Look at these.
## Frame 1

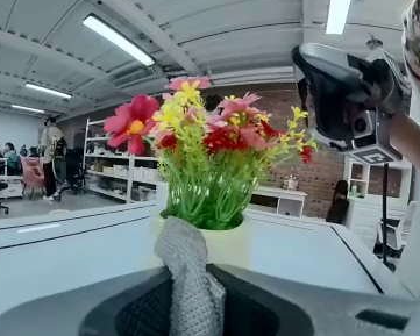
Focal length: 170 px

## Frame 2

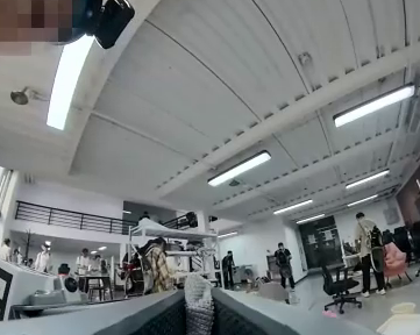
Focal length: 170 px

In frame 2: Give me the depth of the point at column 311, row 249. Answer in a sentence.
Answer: It's 500.0 centimeters away.
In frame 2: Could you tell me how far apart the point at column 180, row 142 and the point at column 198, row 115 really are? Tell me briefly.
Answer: About 58.9 centimeters apart.
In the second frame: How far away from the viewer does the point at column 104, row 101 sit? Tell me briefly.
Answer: Estimated at 192.6 centimeters.
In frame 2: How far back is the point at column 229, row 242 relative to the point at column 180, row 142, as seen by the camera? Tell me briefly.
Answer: Estimated 230.2 centimeters.
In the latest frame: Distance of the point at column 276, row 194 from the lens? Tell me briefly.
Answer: 516.5 centimeters from the camera.
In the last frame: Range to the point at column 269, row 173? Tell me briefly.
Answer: Depth: 394.6 centimeters.
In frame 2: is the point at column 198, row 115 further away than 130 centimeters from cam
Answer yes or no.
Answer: Yes
